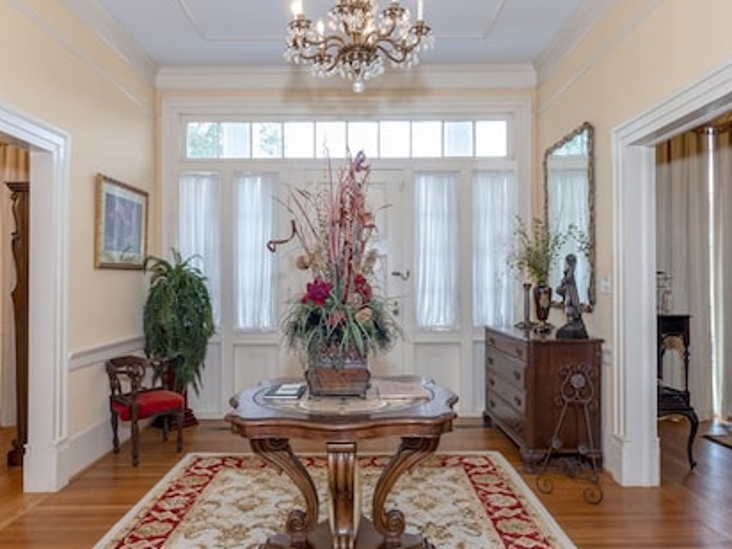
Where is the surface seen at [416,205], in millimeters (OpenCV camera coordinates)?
(494, -689, 6110)

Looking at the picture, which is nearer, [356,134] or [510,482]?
[510,482]

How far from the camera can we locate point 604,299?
4.58 m

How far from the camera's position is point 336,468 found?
2676 millimetres

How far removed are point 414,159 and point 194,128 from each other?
223cm

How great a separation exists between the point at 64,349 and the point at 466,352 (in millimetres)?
3662

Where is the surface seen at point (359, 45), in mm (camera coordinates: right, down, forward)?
(-34, -1155, 3076)

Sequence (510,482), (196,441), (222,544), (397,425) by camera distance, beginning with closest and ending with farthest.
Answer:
(397,425) → (222,544) → (510,482) → (196,441)

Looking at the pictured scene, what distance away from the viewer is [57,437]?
4050 mm

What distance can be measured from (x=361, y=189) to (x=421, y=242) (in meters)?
3.38

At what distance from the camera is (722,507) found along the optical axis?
3849 millimetres

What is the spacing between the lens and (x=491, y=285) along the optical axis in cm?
617

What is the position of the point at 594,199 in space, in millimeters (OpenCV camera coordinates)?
(1719, -568, 4742)

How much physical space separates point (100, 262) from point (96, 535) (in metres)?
2.11

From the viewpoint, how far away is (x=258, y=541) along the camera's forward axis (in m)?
3.27

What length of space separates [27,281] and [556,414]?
397 cm

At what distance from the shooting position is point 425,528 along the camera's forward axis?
345cm

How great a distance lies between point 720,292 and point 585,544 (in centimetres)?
400

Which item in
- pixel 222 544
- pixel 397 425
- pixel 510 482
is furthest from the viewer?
pixel 510 482

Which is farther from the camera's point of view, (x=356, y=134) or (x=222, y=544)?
(x=356, y=134)

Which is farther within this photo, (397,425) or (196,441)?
(196,441)

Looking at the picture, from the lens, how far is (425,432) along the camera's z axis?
104 inches

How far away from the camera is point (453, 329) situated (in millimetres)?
6161
